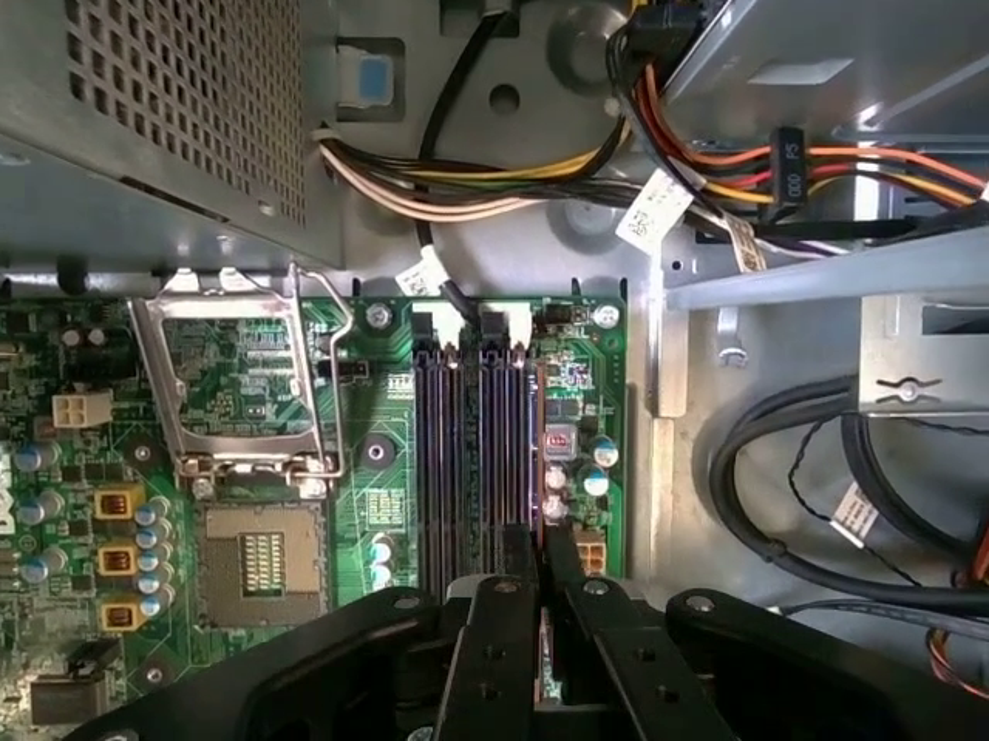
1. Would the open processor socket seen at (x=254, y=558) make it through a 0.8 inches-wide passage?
nope
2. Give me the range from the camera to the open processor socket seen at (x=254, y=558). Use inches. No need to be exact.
8 inches
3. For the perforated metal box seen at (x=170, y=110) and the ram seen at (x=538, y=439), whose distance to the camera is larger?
the ram
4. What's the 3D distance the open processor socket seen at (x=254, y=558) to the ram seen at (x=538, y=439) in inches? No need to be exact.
4 inches
